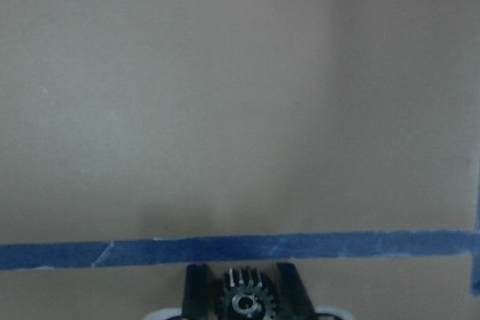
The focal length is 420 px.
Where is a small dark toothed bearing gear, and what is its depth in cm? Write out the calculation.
Pixel: (246, 304)
Edges: (218, 297), (277, 305)
Size in pixels = √((277 − 218)² + (305 − 297)²) = 60 px
Real size ≈ 2.1 cm
Distance = focal length × real size ÷ size in pixels = 420 × 2.1 ÷ 60 = 14.7 cm
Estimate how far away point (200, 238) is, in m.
0.15
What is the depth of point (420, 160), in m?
0.15
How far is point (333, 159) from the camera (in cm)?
14.6
